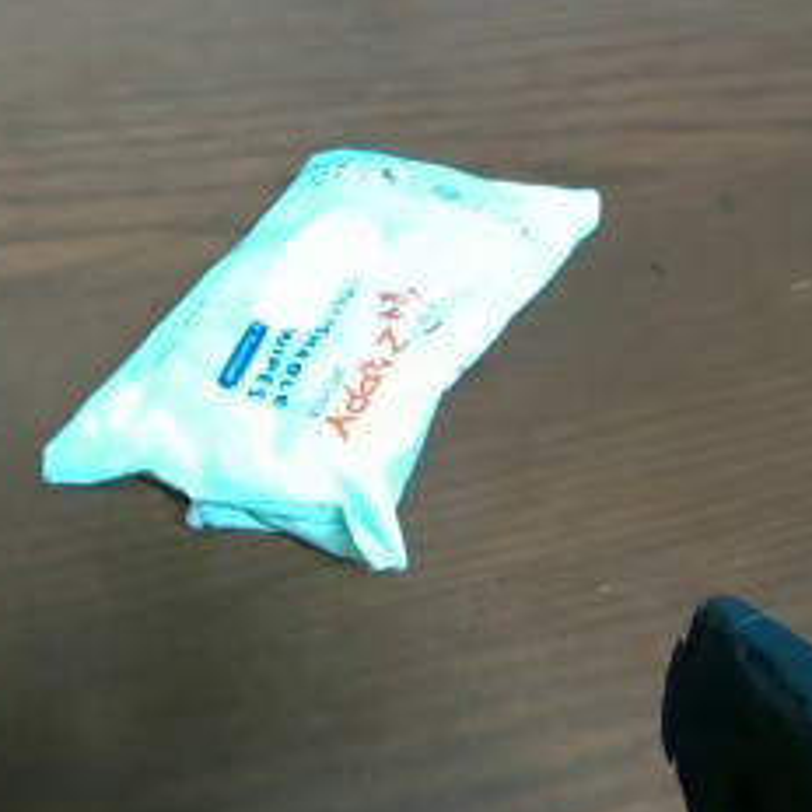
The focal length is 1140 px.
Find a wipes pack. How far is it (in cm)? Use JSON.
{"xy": [267, 407], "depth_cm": 24.4}
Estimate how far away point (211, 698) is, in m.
0.222
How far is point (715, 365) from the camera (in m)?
0.283
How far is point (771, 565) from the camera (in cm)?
24.3
